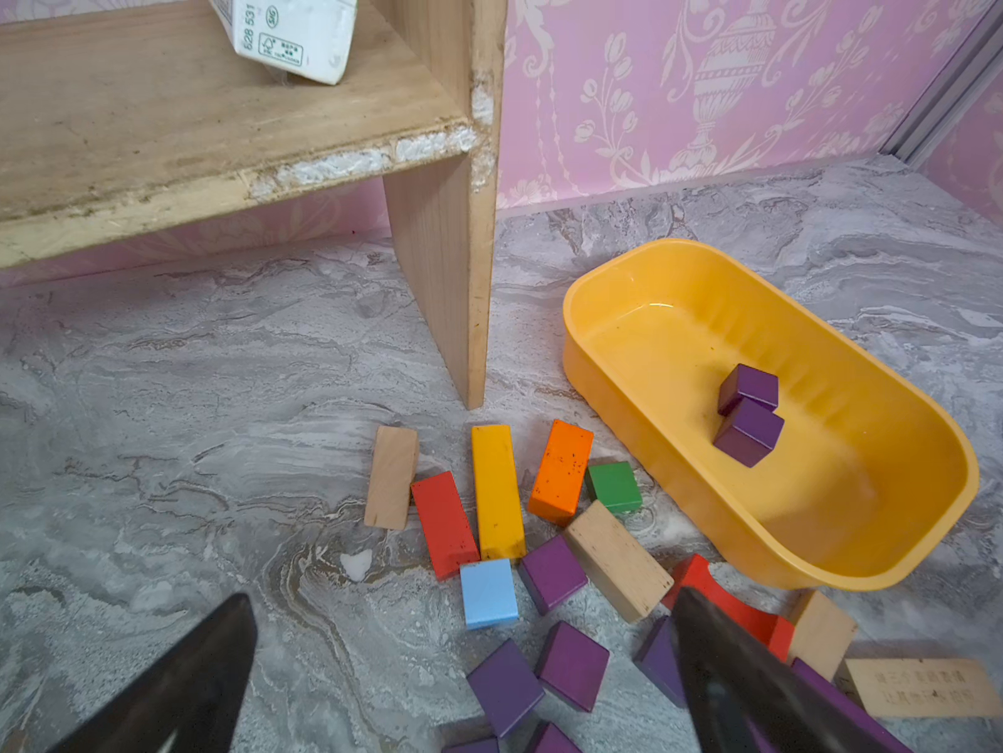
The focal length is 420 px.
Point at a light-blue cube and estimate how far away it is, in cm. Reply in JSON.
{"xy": [488, 584], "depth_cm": 24.6}
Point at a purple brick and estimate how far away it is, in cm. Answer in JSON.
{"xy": [550, 571], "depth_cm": 25.0}
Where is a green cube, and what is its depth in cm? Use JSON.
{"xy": [613, 487], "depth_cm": 29.2}
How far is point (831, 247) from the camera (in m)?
0.453
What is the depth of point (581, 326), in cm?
36.0
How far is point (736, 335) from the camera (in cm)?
35.9
